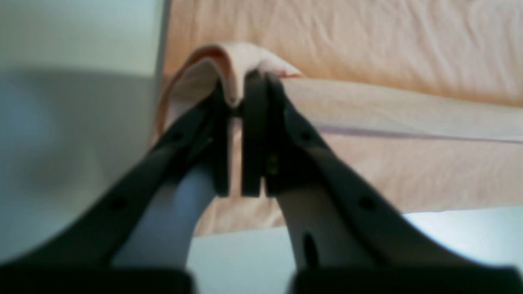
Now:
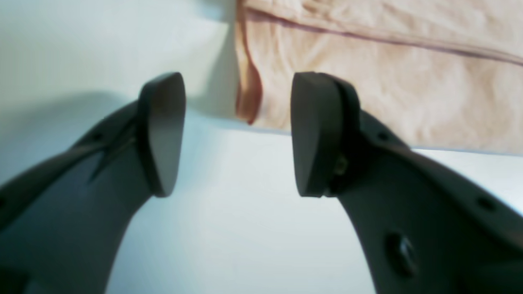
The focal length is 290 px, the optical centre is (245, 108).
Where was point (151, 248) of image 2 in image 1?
out of view
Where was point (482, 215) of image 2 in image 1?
on the gripper
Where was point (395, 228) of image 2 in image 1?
on the gripper
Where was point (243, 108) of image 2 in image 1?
hidden
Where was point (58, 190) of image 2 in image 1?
on the gripper
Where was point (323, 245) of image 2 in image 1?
out of view
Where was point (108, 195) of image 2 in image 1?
on the gripper
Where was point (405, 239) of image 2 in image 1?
on the gripper
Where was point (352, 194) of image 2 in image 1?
on the gripper
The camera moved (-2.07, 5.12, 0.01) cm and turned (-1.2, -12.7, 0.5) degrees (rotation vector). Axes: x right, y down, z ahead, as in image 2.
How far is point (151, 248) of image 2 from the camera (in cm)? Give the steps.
In image 1: out of view, so can't triangulate
Estimated depth ~ 14.7 cm
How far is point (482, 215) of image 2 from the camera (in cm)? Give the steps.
In image 1: it moves with the camera, so can't triangulate
Estimated depth ~ 5.3 cm
